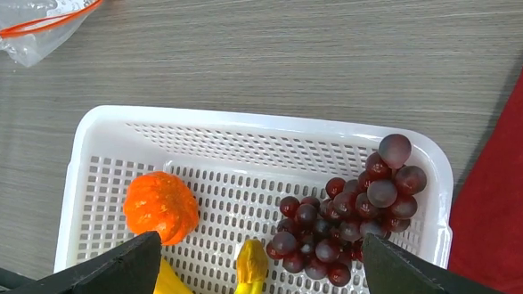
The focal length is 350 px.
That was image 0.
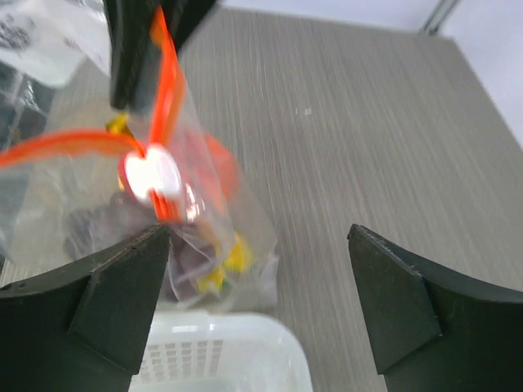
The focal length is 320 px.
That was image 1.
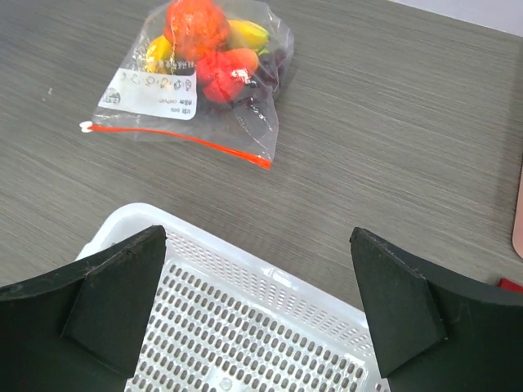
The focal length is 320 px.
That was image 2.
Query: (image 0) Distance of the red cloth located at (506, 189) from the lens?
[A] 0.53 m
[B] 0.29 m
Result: [B] 0.29 m
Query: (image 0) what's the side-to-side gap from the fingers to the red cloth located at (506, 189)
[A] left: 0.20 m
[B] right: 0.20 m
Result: [B] right: 0.20 m
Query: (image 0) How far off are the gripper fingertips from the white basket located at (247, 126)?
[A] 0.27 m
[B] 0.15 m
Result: [B] 0.15 m
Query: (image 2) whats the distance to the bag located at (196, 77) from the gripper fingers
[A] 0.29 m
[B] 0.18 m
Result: [A] 0.29 m
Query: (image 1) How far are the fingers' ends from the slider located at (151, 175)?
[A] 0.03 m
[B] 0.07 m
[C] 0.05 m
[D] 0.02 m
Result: [B] 0.07 m
